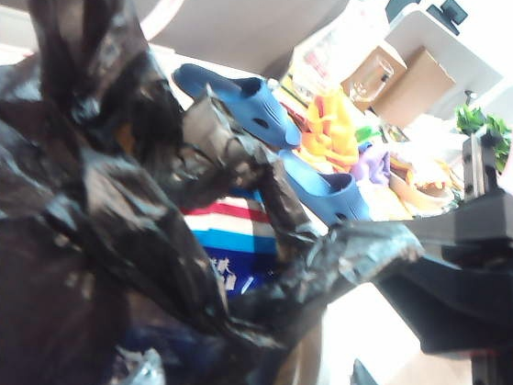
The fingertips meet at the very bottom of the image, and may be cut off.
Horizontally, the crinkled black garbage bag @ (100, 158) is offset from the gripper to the left.
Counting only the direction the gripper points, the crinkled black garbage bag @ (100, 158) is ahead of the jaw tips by 4.6 cm.
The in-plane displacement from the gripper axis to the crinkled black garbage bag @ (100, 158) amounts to 4.6 cm left and 3.4 cm up.
